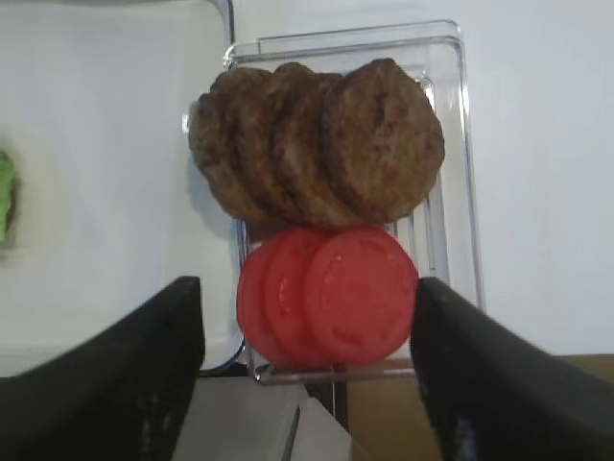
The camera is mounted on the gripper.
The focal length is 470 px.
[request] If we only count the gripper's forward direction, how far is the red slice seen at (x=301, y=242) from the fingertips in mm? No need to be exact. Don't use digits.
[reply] One hundred forty millimetres
